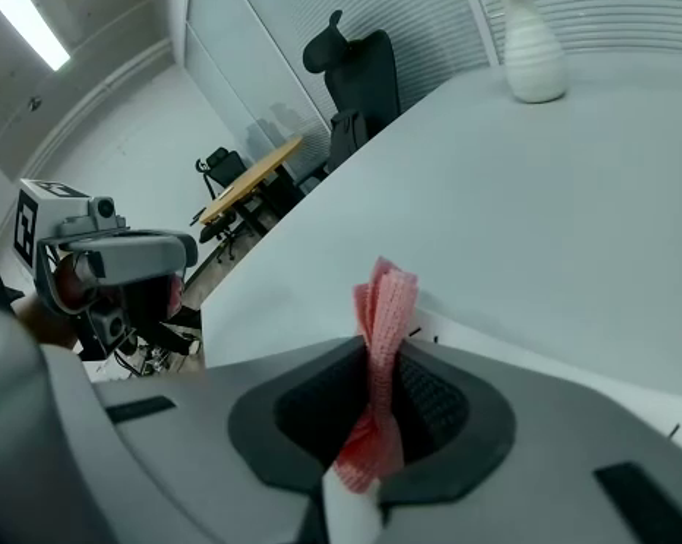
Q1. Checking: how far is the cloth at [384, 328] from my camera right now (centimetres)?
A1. 9.6 centimetres.

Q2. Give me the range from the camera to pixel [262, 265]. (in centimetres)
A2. 36.3 centimetres.

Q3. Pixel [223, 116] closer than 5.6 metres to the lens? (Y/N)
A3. Y.

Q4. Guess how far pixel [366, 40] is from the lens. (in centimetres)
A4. 53.0 centimetres.

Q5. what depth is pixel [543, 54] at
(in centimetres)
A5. 13.0 centimetres.

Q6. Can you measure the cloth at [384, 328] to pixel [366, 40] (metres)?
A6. 0.961 metres.

